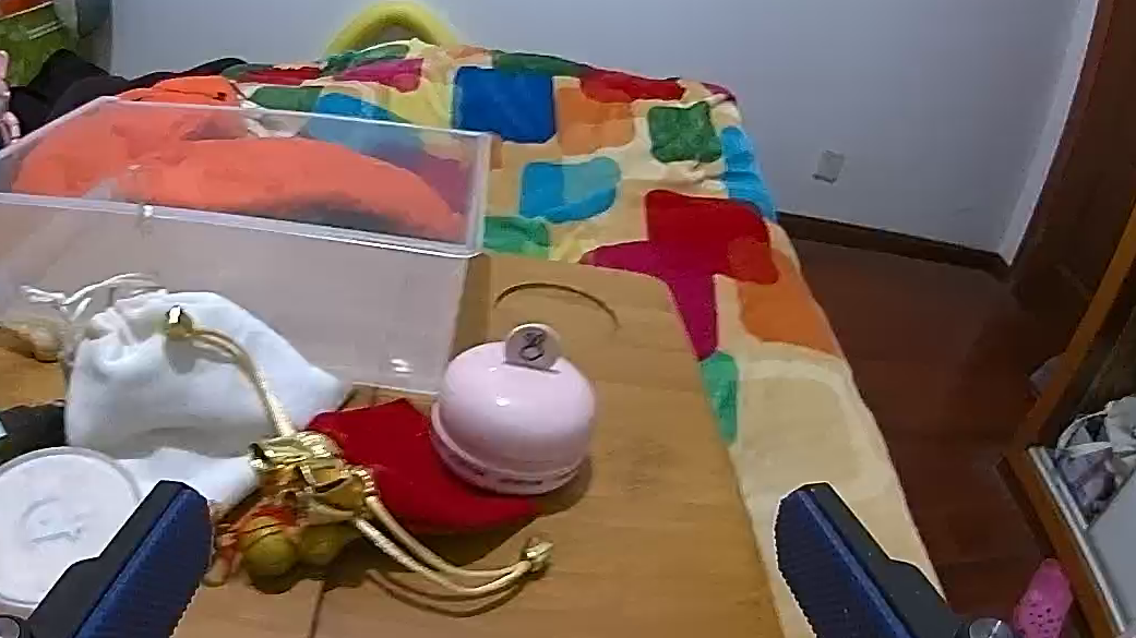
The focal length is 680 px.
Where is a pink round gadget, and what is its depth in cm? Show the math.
Location: (512, 411)
Endpoints: (438, 454), (590, 383)
Size in the image = √((590 − 438)² + (454 − 383)²) = 168 px
Physical size ≈ 6.2 cm
Depth = focal length × physical size / size in the image = 680 × 6.2 / 168 = 25.1 cm
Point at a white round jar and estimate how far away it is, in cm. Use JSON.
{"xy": [47, 528], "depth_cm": 15.8}
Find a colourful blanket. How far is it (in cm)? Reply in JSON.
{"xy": [611, 144], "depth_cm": 82.5}
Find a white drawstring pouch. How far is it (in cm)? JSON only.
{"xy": [183, 385], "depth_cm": 21.4}
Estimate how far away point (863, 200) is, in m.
1.894
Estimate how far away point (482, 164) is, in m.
0.336
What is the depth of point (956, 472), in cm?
114.2
